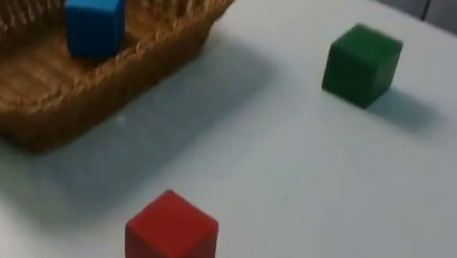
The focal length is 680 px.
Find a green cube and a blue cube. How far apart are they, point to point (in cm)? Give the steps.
Green cube: pixel (361, 64), depth ≈ 62.9 cm
Blue cube: pixel (94, 17), depth ≈ 65.6 cm
Offset in the image plane ≈ 25.3 cm
Depth offset = 65.6 - 62.9 = 2.7 cm
Distance = sqrt(offset in the image plane^2 + depth offset^2) = sqrt(25.3^2 + 2.7^2) = 25.4 cm
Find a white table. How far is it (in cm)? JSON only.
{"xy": [321, 250], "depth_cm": 53.5}
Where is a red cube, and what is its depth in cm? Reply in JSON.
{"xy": [171, 245], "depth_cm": 47.2}
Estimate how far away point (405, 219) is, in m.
0.559
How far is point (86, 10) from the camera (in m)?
0.653
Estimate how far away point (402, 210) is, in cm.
56.6
